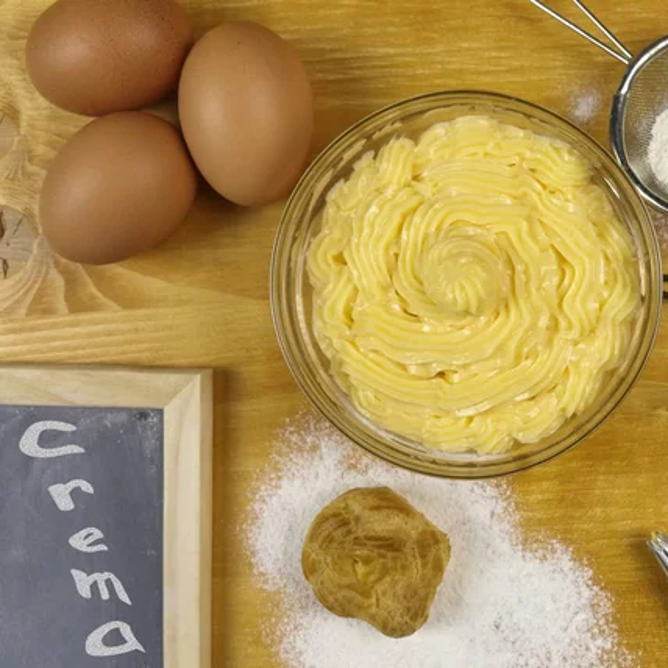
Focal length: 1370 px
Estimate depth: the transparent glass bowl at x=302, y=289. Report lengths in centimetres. 46.7 centimetres
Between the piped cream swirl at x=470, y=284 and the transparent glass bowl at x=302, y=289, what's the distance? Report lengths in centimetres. 7.3 centimetres
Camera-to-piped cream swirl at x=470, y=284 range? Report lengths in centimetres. 42.3 centimetres
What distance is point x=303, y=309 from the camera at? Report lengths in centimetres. 46.9 centimetres
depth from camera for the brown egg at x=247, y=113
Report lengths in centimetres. 43.9 centimetres
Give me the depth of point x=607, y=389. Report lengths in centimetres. 45.9 centimetres
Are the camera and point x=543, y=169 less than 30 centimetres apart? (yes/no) no
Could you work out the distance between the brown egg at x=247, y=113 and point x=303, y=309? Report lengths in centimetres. 7.1 centimetres
